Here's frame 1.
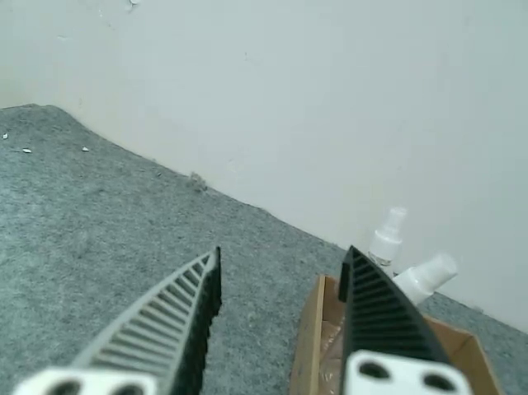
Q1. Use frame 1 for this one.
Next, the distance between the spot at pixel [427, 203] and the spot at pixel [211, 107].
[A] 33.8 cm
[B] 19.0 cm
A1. [A]

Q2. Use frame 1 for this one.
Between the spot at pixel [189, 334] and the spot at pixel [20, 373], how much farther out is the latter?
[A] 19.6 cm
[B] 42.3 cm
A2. [A]

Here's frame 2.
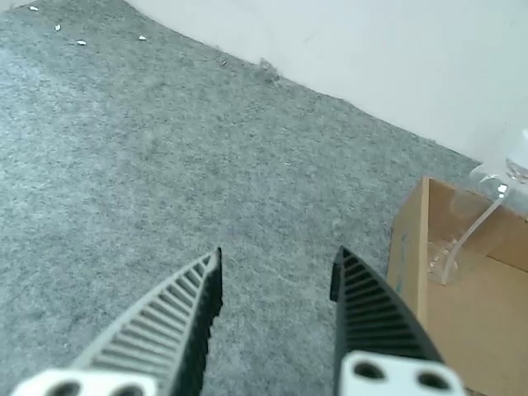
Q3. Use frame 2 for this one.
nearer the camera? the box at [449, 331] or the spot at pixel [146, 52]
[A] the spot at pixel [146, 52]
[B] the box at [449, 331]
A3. [B]

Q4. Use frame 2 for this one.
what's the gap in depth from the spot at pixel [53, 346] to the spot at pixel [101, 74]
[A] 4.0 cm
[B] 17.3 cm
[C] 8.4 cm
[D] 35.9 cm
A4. [B]

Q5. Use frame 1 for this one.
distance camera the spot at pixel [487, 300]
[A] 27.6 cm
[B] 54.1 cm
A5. [B]

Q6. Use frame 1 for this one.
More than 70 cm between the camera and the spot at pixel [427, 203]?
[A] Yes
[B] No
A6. [B]

